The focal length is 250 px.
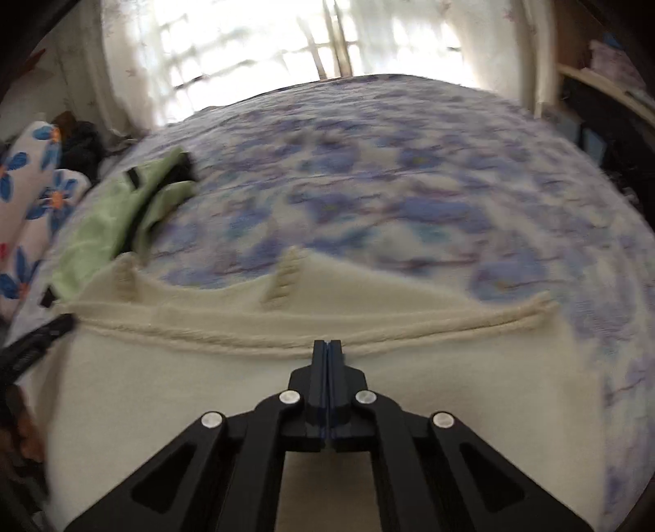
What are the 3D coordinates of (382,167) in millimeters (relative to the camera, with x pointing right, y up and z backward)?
(63, 133, -266)

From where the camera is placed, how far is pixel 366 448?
2.63 inches

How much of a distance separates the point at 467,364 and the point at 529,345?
0.157 ft

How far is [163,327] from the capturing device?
0.136 metres

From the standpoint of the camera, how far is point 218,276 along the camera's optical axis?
0.654ft

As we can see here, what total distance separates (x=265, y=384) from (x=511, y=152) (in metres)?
0.429

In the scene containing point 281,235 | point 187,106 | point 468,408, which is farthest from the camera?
point 187,106

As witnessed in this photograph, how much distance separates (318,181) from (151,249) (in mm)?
214

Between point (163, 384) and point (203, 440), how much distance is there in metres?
0.089

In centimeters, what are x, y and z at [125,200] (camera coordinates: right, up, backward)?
(-32.5, 13.1, -28.9)

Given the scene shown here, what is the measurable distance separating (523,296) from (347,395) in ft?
0.529

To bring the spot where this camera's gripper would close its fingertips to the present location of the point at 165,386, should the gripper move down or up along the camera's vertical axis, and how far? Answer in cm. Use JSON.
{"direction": "down", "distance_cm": 2.5}

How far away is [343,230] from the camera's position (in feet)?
0.684

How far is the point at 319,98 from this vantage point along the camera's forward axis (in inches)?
20.60

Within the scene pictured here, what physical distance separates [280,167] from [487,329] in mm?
295

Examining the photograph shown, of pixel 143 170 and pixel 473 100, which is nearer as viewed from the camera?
pixel 143 170

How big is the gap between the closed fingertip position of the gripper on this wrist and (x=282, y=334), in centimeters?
2.8

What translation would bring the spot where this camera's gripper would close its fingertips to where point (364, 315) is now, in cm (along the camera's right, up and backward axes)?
(2.0, 1.7, -1.3)

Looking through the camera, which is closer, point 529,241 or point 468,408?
point 468,408

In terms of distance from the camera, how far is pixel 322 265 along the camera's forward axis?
16.6 cm

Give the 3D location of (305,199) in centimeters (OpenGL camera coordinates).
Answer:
(-2.3, 8.4, -24.4)

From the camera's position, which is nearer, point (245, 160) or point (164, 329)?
point (164, 329)

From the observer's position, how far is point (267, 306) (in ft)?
0.510

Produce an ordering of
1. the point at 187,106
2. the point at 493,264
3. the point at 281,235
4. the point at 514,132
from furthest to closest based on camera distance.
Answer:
the point at 187,106, the point at 514,132, the point at 281,235, the point at 493,264

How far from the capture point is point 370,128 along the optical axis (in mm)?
336

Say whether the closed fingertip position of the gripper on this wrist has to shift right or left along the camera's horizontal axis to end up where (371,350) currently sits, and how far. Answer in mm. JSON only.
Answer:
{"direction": "right", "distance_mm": 21}

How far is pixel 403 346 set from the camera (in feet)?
0.410
